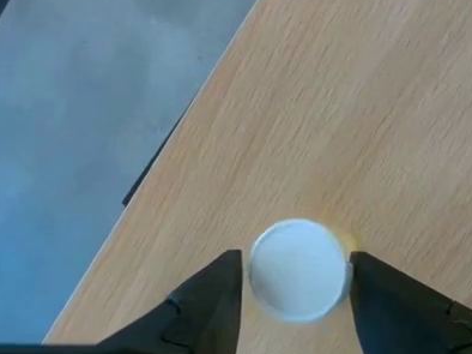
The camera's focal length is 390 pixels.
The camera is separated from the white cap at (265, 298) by 9.8 centimetres.
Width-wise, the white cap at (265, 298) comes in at 2.5 centimetres.
